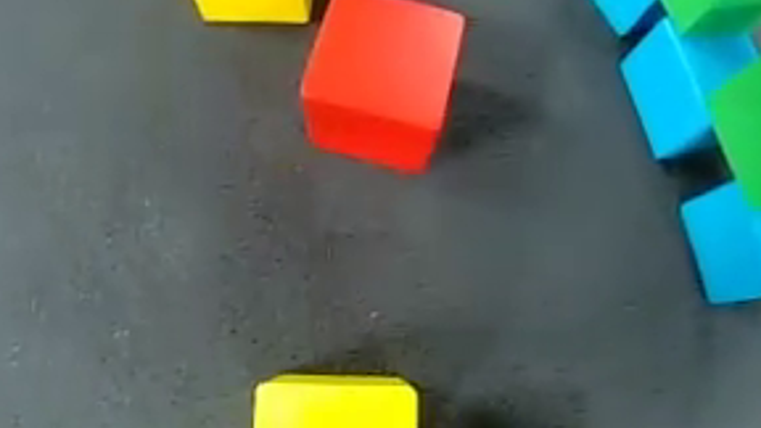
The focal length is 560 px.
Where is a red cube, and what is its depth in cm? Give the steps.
Location: (384, 54)
Endpoints: (310, 59), (448, 97)
Apparent size = sqrt((448 - 310)**2 + (97 - 59)**2) = 143 px
True size ~ 3.0 cm
Depth = focal length * true size / apparent size = 560 * 3.0 / 143 = 11.7 cm
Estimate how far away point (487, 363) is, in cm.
13.1
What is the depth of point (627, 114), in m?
0.141
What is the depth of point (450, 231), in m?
0.136
